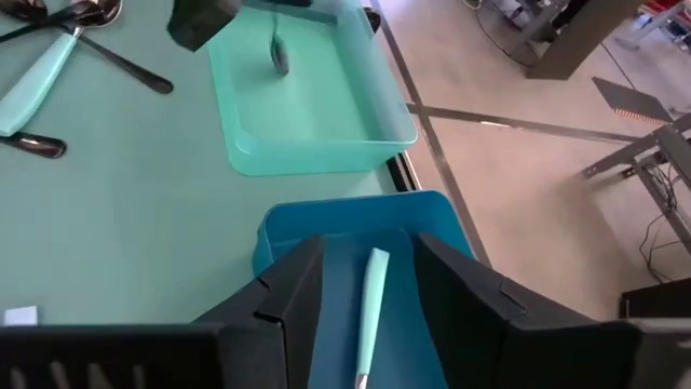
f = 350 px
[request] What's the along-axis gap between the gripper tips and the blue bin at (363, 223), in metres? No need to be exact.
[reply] 0.21 m
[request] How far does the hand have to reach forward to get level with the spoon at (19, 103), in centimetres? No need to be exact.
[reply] 18 cm
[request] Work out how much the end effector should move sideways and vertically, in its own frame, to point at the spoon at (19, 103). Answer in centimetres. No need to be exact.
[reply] left by 26 cm; up by 3 cm
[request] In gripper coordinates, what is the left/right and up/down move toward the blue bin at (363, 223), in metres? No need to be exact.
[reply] right by 0.01 m; down by 0.09 m
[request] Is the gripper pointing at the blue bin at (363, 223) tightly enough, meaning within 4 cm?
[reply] no
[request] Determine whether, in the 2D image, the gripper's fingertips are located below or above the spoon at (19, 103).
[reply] below
